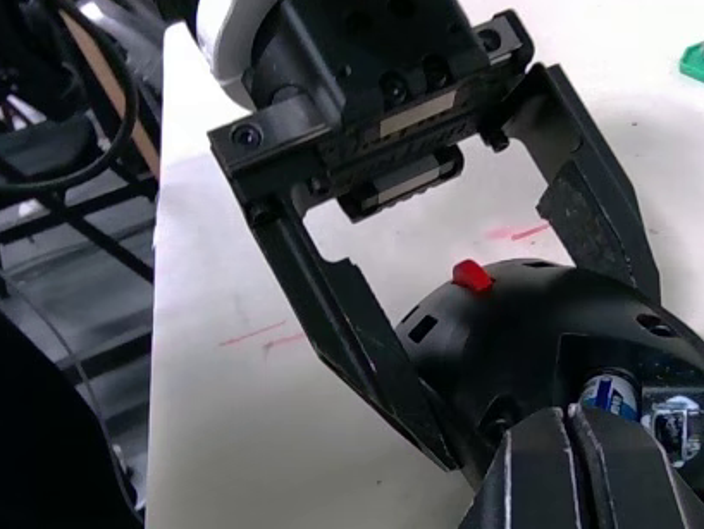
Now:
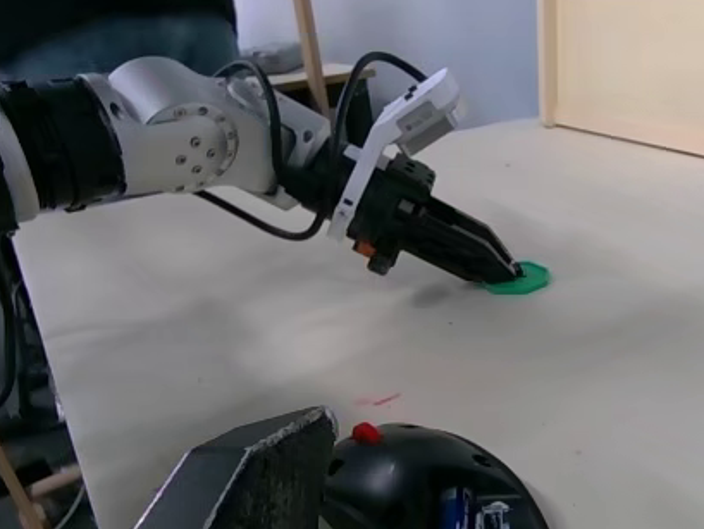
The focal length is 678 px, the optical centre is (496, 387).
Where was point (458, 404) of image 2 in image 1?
hidden
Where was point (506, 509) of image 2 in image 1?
[694, 410]
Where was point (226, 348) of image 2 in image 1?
hidden
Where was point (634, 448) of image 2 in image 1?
out of view
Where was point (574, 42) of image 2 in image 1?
out of view
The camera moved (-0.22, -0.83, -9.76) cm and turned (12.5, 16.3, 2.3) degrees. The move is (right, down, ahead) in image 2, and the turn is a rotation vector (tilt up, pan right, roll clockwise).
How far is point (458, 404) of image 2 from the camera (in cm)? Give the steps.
In image 1: hidden, so can't triangulate
Depth ≈ 32.2 cm
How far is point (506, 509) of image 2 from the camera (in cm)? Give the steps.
In image 1: (694, 410)
Lens distortion: small
With the camera's turn undone = (694, 410) rotated by (-12.5, -16.3, -2.3) degrees = (502, 554)
Shift in y = 554 - 509 = 45 px
Pixels from centre = 554 - 387 = 167 px
Depth = (focal length * move down - pixels from centre * move ahead) / shift = (678 * (-0.83) - 167 * (-9.76)) / 45 = (-562.74 - (-1629.92)) / 45 = 1067.18 / 45 = 23.7 cm
